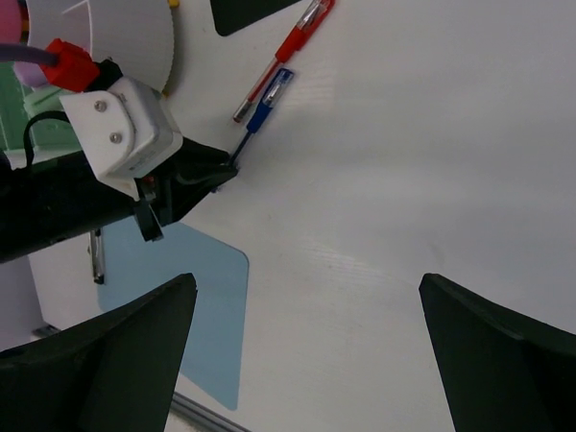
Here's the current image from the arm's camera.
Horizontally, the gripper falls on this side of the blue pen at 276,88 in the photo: right
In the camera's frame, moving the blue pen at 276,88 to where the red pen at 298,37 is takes 1.9 centimeters right, 3.1 centimeters up and 2.4 centimeters back.
